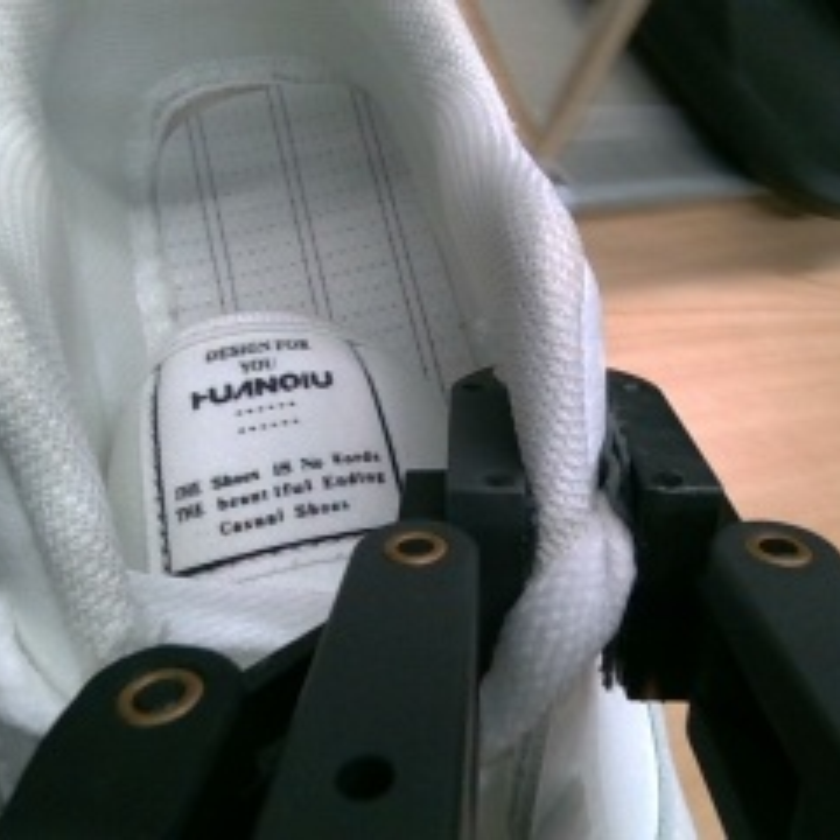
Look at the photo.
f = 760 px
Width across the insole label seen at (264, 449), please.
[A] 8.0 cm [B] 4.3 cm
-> B
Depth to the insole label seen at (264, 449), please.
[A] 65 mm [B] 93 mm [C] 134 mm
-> C
